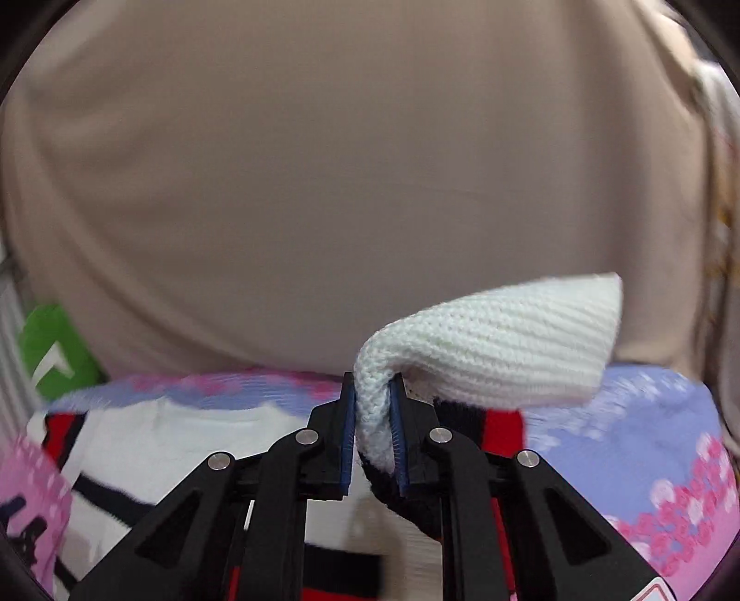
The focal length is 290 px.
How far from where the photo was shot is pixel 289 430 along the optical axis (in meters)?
0.318

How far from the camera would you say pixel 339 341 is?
0.360 metres

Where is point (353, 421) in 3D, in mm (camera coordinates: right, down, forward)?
(-6, 38, 93)

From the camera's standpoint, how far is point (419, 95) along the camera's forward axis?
20.5 centimetres

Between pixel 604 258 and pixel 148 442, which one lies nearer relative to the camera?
pixel 604 258

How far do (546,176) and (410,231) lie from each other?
0.166 m

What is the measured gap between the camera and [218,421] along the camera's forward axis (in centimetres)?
33.0

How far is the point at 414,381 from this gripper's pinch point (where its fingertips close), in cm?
2.5

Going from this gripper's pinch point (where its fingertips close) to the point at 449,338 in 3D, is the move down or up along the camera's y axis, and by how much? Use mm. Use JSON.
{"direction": "up", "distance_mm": 26}

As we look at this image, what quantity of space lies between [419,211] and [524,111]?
16.1 centimetres

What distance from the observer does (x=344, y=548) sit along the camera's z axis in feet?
0.628

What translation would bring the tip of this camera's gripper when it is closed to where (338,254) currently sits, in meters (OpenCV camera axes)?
(-0.033, -0.095, 0.161)

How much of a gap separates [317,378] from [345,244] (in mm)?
197

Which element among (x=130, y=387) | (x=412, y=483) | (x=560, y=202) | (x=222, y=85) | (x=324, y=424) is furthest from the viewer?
(x=130, y=387)

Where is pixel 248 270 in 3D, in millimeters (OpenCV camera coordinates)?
(-137, -46, 301)

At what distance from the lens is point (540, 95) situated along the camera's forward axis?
0.617 ft

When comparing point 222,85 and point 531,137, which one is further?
point 531,137

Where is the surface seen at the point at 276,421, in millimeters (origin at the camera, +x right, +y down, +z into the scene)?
(-118, 140, 331)

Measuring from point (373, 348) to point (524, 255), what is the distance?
26.0 cm

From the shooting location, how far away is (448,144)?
0.757ft

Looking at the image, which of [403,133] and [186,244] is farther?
[186,244]

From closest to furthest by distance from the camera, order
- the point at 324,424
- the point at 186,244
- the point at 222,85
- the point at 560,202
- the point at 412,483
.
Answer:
the point at 412,483 < the point at 324,424 < the point at 222,85 < the point at 560,202 < the point at 186,244

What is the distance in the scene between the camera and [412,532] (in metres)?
0.195

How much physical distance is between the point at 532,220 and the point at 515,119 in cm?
11.1

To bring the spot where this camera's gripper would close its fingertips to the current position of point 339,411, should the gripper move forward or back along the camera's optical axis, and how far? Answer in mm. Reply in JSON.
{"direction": "back", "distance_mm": 36}

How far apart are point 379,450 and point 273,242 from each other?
0.239 m

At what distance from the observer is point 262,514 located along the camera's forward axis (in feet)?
0.162
